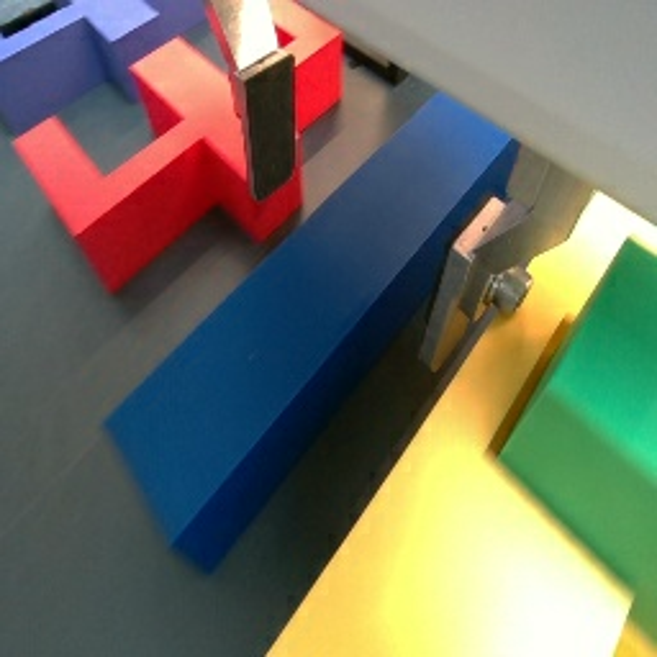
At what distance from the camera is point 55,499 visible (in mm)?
144

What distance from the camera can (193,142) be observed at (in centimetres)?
18.0

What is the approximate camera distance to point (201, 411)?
11.7cm

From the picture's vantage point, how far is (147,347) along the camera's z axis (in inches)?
6.70

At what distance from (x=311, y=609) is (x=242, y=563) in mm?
61

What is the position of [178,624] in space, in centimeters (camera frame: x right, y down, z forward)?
(-4.5, 7.0, 12.6)

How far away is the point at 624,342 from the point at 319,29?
199 mm

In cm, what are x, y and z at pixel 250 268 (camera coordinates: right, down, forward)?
(-3.3, -2.2, 18.7)

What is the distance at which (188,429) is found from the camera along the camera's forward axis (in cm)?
11.4

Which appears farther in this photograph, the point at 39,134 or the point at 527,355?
the point at 39,134

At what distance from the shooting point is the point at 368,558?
83 mm

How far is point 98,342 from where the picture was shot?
173 millimetres

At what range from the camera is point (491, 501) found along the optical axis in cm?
8.7

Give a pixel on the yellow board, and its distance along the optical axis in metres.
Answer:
(488, 553), 0.083 metres

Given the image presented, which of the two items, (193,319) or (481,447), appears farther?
(193,319)

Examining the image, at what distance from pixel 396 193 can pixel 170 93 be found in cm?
12.2

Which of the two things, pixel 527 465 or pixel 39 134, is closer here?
pixel 527 465

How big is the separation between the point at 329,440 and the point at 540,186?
0.311 feet
